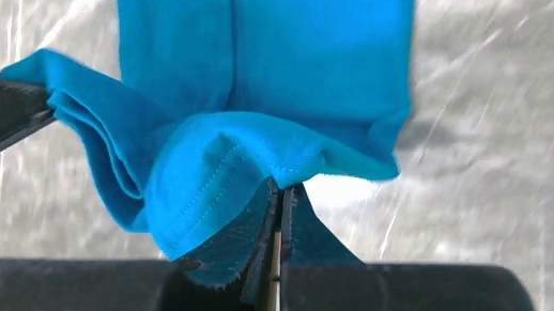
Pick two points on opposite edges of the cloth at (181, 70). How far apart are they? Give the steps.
Physical span ≈ 22.2 cm
Endpoints: (3, 70), (408, 70)
Apparent span = 408 − 3 = 405 px
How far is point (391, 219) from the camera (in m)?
0.276
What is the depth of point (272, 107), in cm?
28.7
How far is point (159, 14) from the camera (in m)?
0.308
